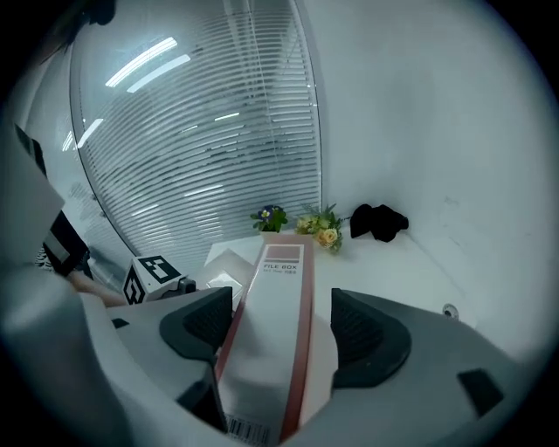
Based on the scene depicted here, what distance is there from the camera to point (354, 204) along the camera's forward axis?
0.529 meters

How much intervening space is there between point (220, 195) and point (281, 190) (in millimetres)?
242

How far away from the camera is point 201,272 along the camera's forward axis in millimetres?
344

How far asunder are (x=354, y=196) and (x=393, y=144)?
10.80 inches

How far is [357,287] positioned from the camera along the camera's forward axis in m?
0.307

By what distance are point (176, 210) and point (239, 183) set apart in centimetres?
30.8

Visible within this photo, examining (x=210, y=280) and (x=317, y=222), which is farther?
(x=317, y=222)

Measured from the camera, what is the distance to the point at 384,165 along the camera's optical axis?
439 millimetres

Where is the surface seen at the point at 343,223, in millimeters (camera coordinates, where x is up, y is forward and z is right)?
(1, 532, 271)

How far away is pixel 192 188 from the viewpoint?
451mm

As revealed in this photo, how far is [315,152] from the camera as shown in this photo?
1.441ft

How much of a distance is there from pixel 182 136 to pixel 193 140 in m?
0.047

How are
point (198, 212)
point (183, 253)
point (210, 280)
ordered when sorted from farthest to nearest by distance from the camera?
point (183, 253), point (198, 212), point (210, 280)

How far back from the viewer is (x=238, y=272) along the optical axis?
13.23 inches

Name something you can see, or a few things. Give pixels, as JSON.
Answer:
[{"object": "box", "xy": [274, 349]}]

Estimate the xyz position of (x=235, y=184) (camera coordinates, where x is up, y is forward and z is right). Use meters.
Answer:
(0.146, 0.474, -0.169)

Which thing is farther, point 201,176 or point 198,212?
point 198,212

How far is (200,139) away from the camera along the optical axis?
0.366m
